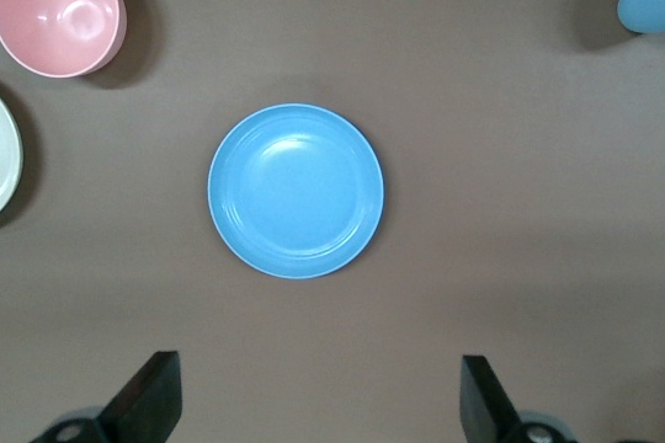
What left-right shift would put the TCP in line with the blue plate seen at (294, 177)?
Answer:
left by 5.7cm
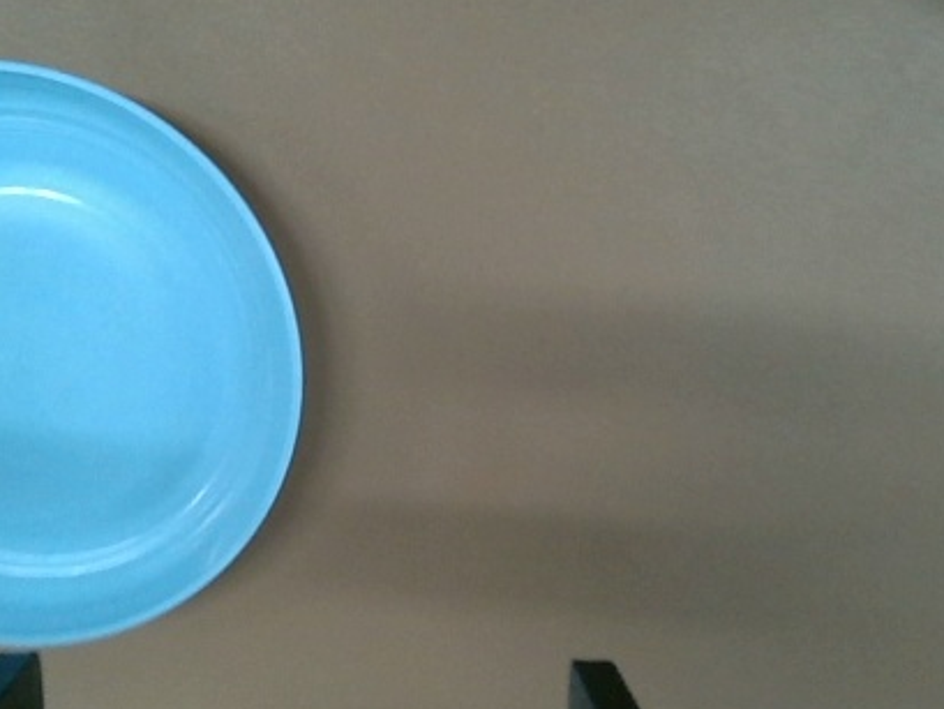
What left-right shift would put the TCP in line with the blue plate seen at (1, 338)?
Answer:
left by 11.8cm
